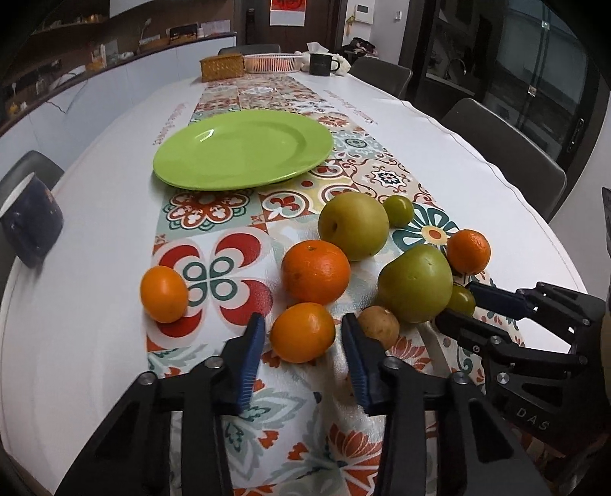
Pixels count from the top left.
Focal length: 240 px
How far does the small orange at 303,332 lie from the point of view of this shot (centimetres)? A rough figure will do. 11 cm
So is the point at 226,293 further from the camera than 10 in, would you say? No
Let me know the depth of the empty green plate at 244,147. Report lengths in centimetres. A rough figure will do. 26 cm
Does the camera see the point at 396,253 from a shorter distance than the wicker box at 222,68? Yes
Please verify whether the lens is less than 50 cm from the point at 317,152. Yes
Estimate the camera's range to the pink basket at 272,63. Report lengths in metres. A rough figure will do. 0.66 m
